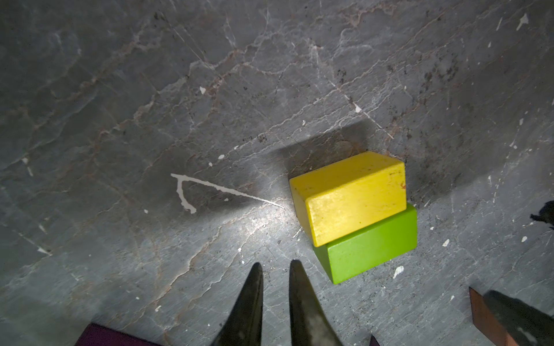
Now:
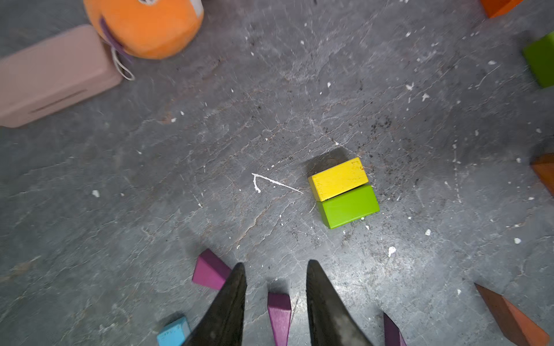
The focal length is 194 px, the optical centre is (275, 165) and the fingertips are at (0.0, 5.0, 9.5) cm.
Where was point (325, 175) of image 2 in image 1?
[334, 197]
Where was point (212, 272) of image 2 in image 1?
out of view
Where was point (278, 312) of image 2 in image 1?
out of view
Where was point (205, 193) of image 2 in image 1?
[49, 226]
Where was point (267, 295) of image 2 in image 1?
out of view
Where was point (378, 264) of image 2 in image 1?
[378, 288]
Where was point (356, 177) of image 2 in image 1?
[389, 203]
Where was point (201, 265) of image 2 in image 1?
out of view
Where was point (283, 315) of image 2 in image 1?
out of view
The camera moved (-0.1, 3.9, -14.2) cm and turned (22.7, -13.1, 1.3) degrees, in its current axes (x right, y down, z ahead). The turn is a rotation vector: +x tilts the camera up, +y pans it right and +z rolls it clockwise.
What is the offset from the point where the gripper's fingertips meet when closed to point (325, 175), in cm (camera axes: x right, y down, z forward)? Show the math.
Match in image 1: (334, 197)
Lens distortion: small
Corrected for the turn = (334, 197) rotated by (-22.7, 13.1, -1.3) degrees = (406, 294)
Shift in y = 294 - 175 = 119 px
Pixels from centre = 294 - 165 = 129 px
Depth = (focal length · move down - pixels from centre · move ahead) / shift = (194 · 3.9 - 129 · (-14.2)) / 119 = (756.6 - (-1831.8)) / 119 = 2588.4 / 119 = 21.8 cm
Right of the camera = (x - centre x) · depth / focal length = (325 - 275) · 21.8 / 194 = 5.6 cm
Down from the camera = (y - centre y) · depth / focal length = (175 - 165) · 21.8 / 194 = 1.1 cm
From the fingertips = (right, down, depth) - fingertips = (5.6, 1.1, 21.8) - (0.0, 5.0, 9.5) = (5.6, -3.9, 12.3) cm
Between the fingers? no
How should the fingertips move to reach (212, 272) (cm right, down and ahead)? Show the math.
Match in image 1: out of view, so can't triangulate
Depth ≈ 20.6 cm
Right of the camera ≈ -6.8 cm
Down from the camera ≈ 10.6 cm
From the fingertips = (right, down, depth) - fingertips = (-6.8, 10.6, 20.6) - (0.0, 5.0, 9.5) = (-6.8, 5.6, 11.1) cm
Between the fingers? no
